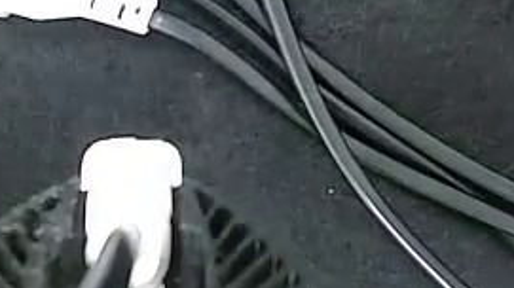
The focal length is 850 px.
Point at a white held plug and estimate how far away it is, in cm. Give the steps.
Location: (131, 184)
Edges: (83, 220), (170, 226)
Span in pixels = √((170 − 83)² + (226 − 220)²) = 87 px
Physical span ≈ 1.3 cm
Depth = focal length × physical span ÷ span in pixels = 850 × 1.3 ÷ 87 = 12.7 cm
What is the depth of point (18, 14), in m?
0.21
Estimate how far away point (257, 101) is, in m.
0.20
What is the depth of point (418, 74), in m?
0.20
